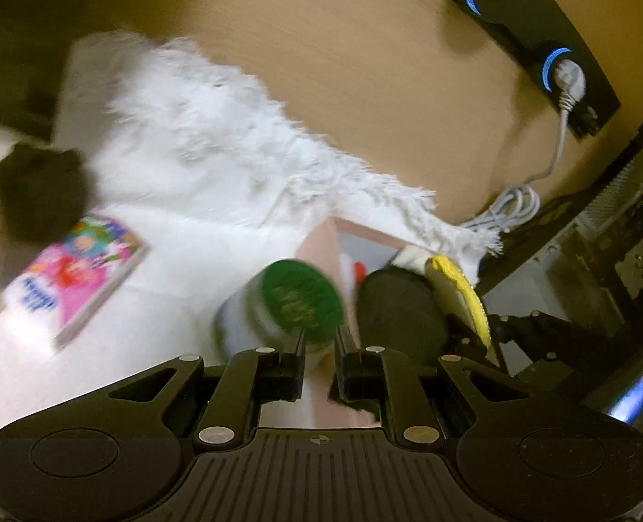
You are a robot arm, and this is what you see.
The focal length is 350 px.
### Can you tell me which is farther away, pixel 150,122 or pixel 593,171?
Pixel 593,171

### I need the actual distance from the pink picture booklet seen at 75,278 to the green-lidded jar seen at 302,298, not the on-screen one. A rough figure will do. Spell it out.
Sixteen centimetres

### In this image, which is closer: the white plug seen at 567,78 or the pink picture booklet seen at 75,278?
The pink picture booklet

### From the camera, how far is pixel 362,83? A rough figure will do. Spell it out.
Thirty-one centimetres

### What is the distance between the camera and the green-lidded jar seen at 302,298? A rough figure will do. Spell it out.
Twenty-two centimetres

